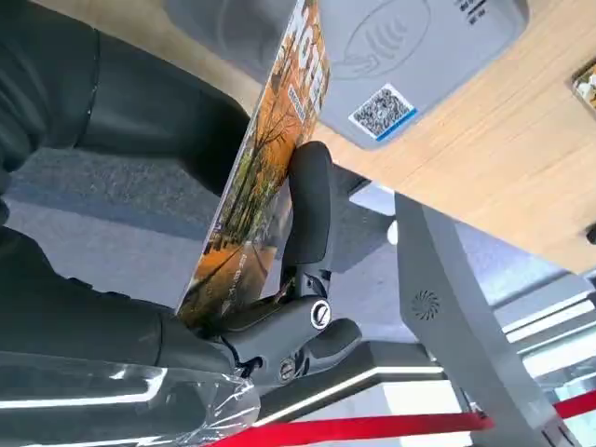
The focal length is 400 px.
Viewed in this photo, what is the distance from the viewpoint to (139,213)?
49.57 inches

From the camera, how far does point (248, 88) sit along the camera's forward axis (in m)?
0.171

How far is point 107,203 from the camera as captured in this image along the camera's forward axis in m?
1.190

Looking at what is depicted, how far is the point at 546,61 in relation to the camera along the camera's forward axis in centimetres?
20.7

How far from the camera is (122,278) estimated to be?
154.0 centimetres

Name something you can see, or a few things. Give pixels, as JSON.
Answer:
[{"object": "card", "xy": [260, 177]}]

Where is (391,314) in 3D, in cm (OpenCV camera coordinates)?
(60.2, 58.7, 261.1)

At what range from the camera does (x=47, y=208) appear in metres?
1.145

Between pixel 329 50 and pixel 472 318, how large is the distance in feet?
3.673

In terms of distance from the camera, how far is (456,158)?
0.837 feet

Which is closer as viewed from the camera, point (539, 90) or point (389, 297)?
point (539, 90)

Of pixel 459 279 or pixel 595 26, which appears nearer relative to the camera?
pixel 595 26

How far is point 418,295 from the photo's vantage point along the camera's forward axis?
3.958 feet

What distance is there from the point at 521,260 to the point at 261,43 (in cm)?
261.8

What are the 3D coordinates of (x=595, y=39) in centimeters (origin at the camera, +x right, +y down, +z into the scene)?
(14.8, -9.2, 20.3)

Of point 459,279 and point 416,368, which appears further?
point 416,368

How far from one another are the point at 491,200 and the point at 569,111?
0.274ft

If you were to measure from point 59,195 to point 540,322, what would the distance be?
349.4cm
